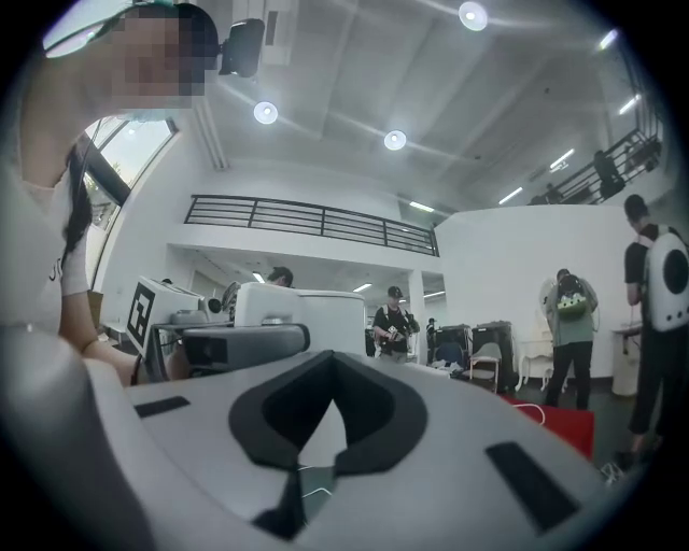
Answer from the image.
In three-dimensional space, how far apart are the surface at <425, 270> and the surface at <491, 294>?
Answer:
It comes to 142.9 centimetres.
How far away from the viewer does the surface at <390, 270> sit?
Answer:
Somewhere near 342.6 centimetres.
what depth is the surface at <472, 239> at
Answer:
Looks like 271.0 centimetres.
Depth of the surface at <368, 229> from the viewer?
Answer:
342.8 centimetres, roughly.
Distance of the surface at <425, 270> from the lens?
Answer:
Around 337.7 centimetres.
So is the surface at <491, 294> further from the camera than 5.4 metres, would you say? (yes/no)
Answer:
no
